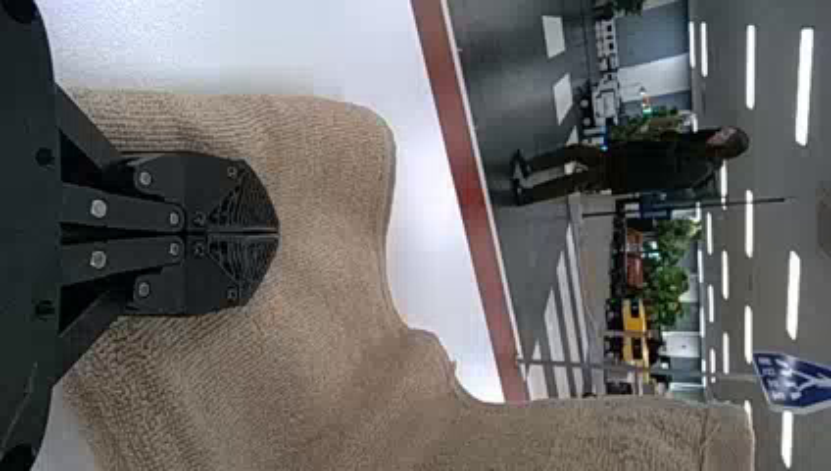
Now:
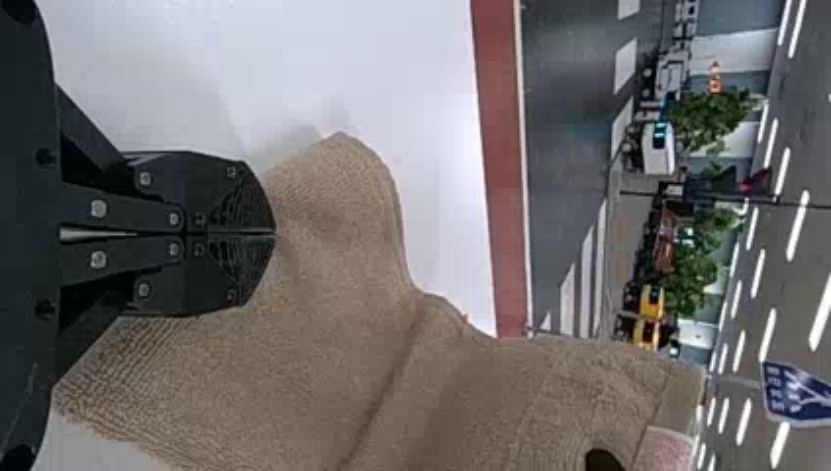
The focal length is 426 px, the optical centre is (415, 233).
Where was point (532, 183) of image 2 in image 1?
[497, 214]
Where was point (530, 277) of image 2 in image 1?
[512, 308]
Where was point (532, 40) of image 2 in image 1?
[474, 79]
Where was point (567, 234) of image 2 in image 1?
[539, 259]
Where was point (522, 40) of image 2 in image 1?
[465, 80]
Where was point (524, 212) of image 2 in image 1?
[495, 244]
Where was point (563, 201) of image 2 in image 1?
[530, 229]
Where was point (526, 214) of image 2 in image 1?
[497, 246]
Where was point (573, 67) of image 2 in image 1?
[516, 102]
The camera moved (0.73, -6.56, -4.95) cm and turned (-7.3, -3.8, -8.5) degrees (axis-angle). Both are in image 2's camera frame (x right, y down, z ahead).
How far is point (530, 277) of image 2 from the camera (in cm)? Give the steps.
In image 1: (512, 308)
Lens distortion: small
Without the rotation = (512, 308) rotated by (7.3, 3.8, 8.5) degrees = (532, 269)
Shift in y = 269 - 277 = -8 px, too small to triangulate
Depth ≈ 354.3 cm
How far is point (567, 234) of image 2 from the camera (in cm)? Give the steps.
In image 1: (539, 259)
Lens distortion: small
Without the rotation = (539, 259) rotated by (7.3, 3.8, 8.5) degrees = (569, 225)
Shift in y = 225 - 234 = -9 px, too small to triangulate
Depth ≈ 436.7 cm
